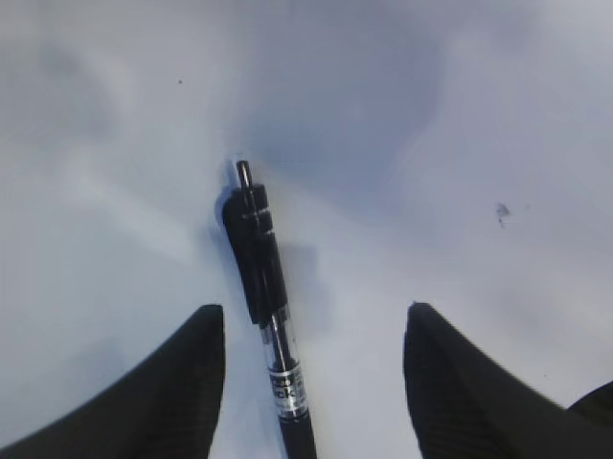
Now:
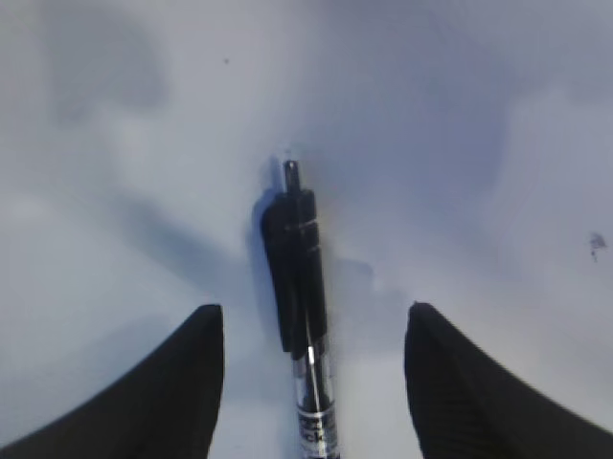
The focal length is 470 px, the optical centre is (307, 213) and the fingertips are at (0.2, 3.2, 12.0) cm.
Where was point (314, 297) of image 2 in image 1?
[273, 273]
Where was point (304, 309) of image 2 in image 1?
[264, 285]
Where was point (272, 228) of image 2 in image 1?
[231, 217]
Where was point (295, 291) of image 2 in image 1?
[256, 269]
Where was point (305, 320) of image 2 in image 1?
[266, 294]
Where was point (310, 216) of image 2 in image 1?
[263, 205]
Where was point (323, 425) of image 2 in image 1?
[291, 382]
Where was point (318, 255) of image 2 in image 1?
[273, 238]
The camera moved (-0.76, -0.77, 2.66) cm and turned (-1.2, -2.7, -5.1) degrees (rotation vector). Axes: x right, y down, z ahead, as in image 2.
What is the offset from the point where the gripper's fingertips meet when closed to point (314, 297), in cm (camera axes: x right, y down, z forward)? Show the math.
In image 1: (273, 273)
Lens distortion: small
With the camera's turn undone = (273, 273) rotated by (1.2, 2.7, 5.1) degrees = (290, 261)
Parallax in y = 261 - 297 = -36 px
Pixels from centre = 261 - 213 = 48 px
Depth = (focal length * move down - pixels from centre * move ahead) / parallax = (470 * (-0.77) - 48 * 2.66) / (-36) = (-361.9 - 127.68) / (-36) = -489.58 / (-36) = 13.6 cm
Right of the camera = (x - centre x) * depth / focal length = (314 - 307) * 13.6 / 470 = 0.2 cm
Down from the camera = (y - centre y) * depth / focal length = (297 - 213) * 13.6 / 470 = 2.4 cm
From the fingertips = (right, down, depth) - fingertips = (0.2, 2.4, 13.6) - (0.2, 3.2, 12.0) = (0.0, -0.8, 1.6) cm
Between the fingers? no
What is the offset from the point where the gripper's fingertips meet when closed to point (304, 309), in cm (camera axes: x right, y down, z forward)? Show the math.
In image 1: (264, 285)
Lens distortion: small
With the camera's turn undone = (264, 285) rotated by (1.2, 2.7, 5.1) degrees = (281, 272)
Parallax in y = 272 - 309 = -37 px
Pixels from centre = 272 - 213 = 59 px
Depth = (focal length * move down - pixels from centre * move ahead) / parallax = (470 * (-0.77) - 59 * 2.66) / (-37) = (-361.9 - 156.94) / (-37) = -518.84 / (-37) = 14.0 cm
Right of the camera = (x - centre x) * depth / focal length = (304 - 307) * 14.0 / 470 = -0.1 cm
Down from the camera = (y - centre y) * depth / focal length = (309 - 213) * 14.0 / 470 = 2.9 cm
From the fingertips = (right, down, depth) - fingertips = (-0.1, 2.9, 14.0) - (0.2, 3.2, 12.0) = (-0.3, -0.3, 2.0) cm
Between the fingers? no
